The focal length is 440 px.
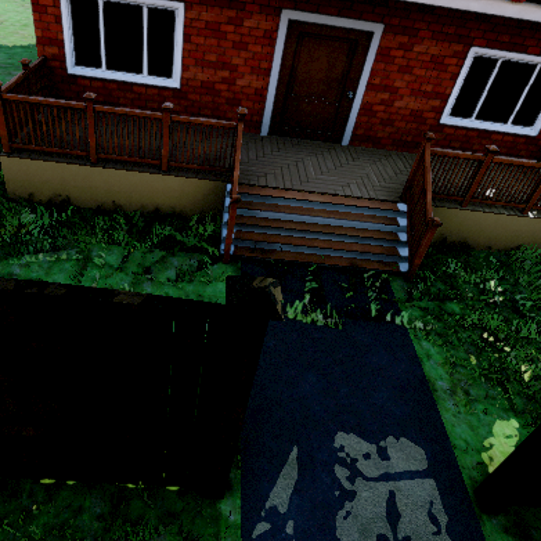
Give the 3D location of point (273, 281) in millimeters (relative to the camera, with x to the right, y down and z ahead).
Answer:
(9, 55, 2695)

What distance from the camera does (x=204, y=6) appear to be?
698 centimetres

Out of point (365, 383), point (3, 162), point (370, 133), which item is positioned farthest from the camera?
point (370, 133)

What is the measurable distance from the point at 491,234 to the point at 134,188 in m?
6.17

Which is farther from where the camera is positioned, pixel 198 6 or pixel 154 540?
pixel 198 6

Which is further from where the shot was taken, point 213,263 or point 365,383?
point 213,263

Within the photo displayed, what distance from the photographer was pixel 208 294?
6.07 meters

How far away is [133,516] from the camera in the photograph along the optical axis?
3983 mm

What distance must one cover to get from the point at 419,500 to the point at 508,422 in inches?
64.2

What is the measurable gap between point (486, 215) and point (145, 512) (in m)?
6.76

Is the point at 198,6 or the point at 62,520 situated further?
the point at 198,6

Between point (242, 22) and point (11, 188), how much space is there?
470cm

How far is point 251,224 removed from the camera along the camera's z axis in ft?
22.3

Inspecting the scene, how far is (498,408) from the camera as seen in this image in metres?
5.58

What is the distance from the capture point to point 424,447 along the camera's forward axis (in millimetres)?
5007

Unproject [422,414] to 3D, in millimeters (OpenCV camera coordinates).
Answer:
(1712, 1611, 5301)

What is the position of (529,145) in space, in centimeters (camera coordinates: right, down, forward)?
(517, -255, 911)

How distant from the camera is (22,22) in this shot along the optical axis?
1431 centimetres

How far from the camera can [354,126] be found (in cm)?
857

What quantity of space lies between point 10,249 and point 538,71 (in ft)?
30.8

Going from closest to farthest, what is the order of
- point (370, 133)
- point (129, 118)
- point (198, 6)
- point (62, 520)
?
point (62, 520), point (198, 6), point (129, 118), point (370, 133)

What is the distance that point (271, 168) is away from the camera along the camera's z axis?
7542 millimetres

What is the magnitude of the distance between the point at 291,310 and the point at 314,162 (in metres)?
3.23
